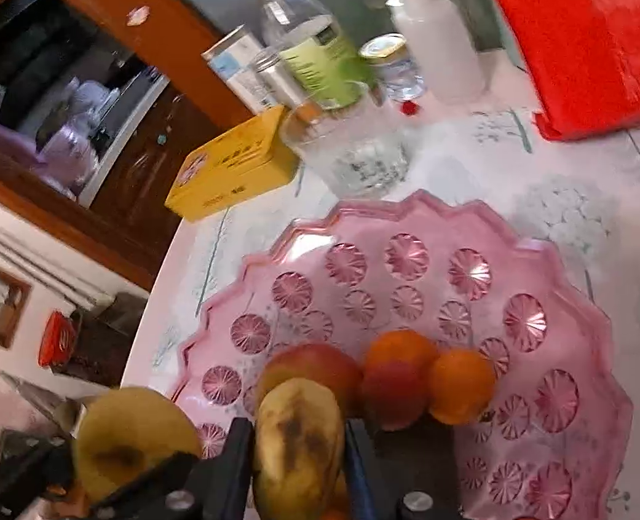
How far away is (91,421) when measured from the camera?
13.8cm

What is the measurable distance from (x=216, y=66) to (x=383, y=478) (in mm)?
505

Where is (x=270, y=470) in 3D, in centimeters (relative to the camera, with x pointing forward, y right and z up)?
(9.0, -1.3, -5.7)

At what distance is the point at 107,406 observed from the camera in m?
0.142

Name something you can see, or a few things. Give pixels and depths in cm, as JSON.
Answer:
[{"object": "pear", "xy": [130, 444], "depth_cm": 13.1}, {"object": "apple", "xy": [327, 367], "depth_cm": 20.1}, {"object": "yellow banana", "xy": [296, 462], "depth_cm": 9.1}]

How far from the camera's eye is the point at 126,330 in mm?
1318

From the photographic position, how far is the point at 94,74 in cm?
155.4

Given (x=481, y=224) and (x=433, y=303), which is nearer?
(x=481, y=224)

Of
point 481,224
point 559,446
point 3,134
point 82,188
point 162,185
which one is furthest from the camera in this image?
point 162,185

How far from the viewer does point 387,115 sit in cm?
39.0

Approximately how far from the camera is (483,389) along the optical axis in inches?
6.35

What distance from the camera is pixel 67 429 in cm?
110.3

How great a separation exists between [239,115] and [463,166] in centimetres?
39.6

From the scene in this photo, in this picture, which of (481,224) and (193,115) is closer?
(481,224)

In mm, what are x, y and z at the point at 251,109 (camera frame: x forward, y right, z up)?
(487, -90, 212)

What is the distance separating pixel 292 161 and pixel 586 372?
14.29 inches

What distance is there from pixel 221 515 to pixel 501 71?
0.440 meters

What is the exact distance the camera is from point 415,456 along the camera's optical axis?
0.501 feet
